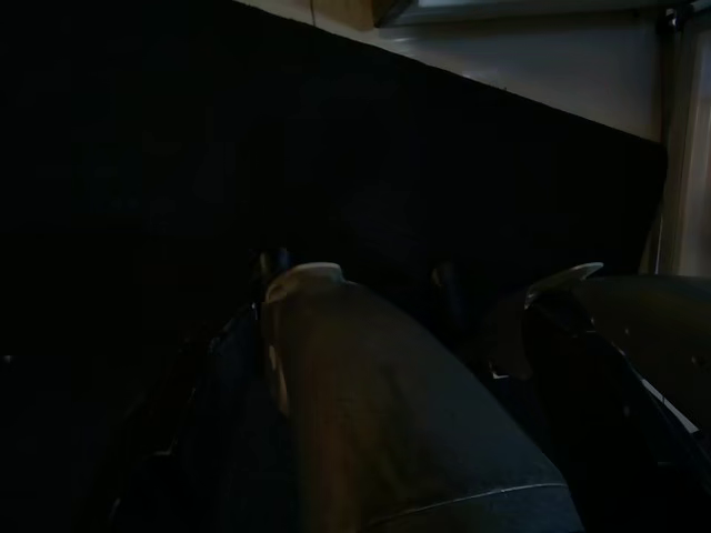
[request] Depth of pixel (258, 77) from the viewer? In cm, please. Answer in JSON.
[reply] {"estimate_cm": 54.7}
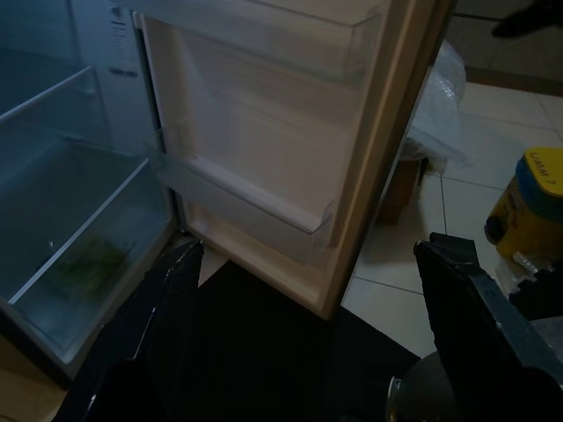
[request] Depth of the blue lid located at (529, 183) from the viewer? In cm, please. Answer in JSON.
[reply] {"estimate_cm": 99.4}
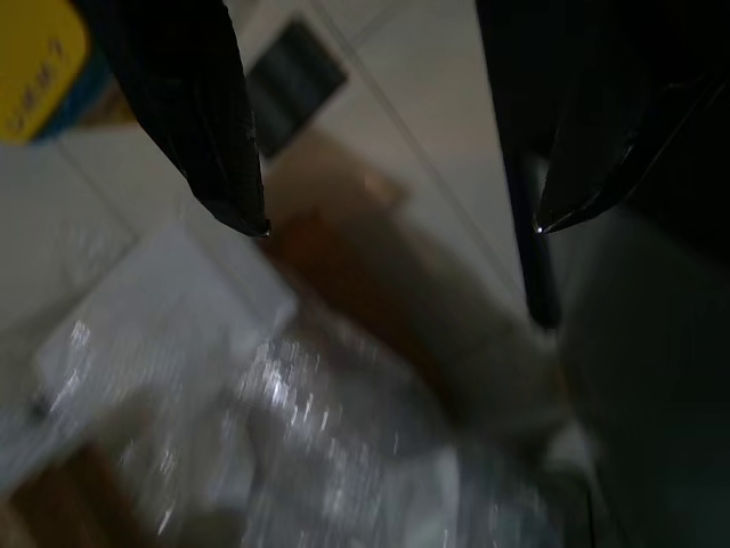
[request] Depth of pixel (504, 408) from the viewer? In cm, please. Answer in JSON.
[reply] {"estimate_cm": 94.3}
